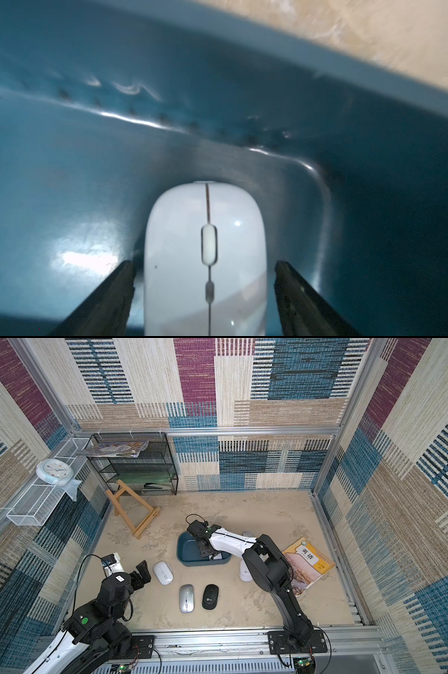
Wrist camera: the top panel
Input: How would you describe where the white mouse at column 204, row 246 is, relative to the fingers, on all three gripper axes?
Output: Left by 0.1 cm, up by 2.7 cm, back by 0.8 cm
